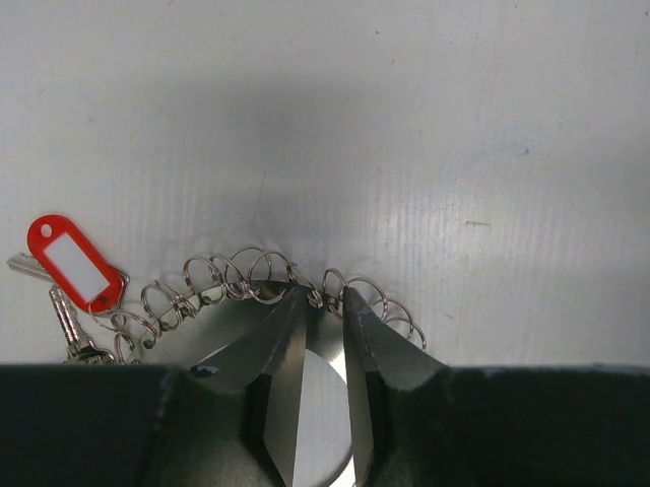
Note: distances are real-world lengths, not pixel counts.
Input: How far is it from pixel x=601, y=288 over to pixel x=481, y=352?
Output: 5.9 cm
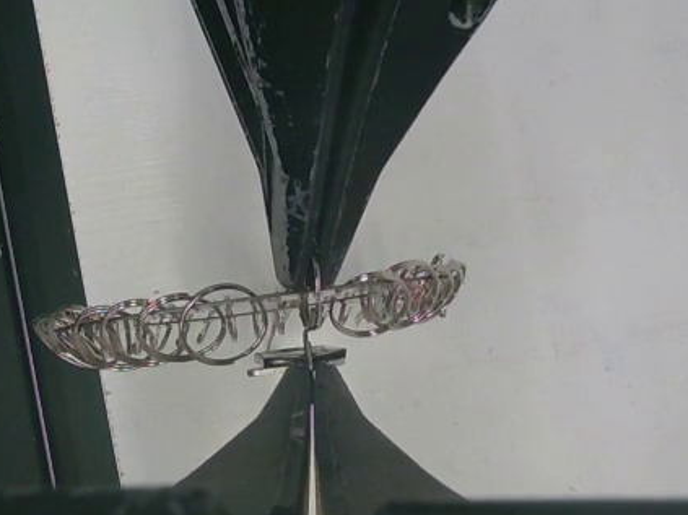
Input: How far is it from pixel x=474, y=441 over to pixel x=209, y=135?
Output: 23.6 cm
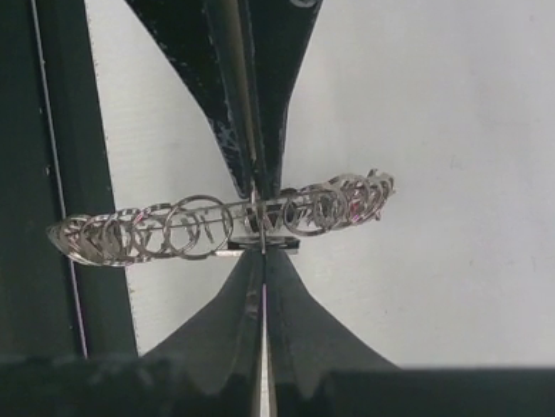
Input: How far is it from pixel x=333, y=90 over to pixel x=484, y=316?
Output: 17.9 cm
